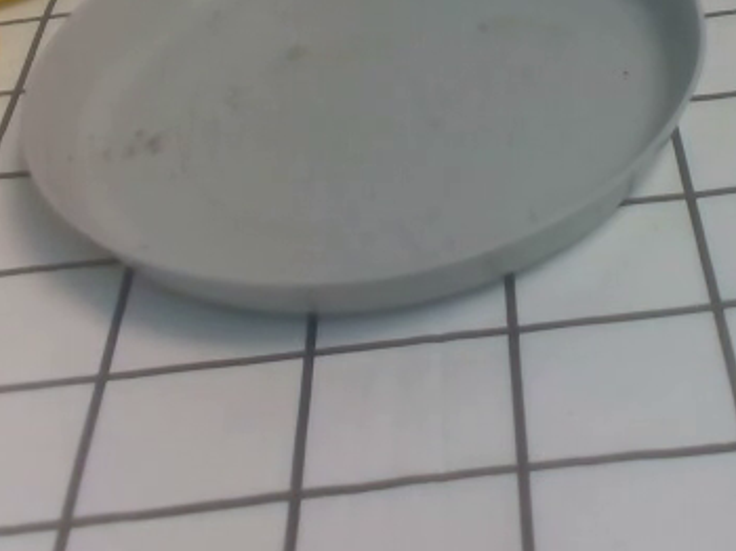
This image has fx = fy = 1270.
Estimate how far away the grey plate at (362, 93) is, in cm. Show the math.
Actual span ≈ 18.4 cm
Edge pixels: (23, 154), (702, 41)
Span in pixels = √((702 - 23)² + (154 - 41)²) = 688 px
Distance = focal length · actual span / span in pixels = 1270 · 18.4 / 688 = 34.0 cm
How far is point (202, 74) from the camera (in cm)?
37.9
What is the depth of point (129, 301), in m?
0.32
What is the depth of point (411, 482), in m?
0.27
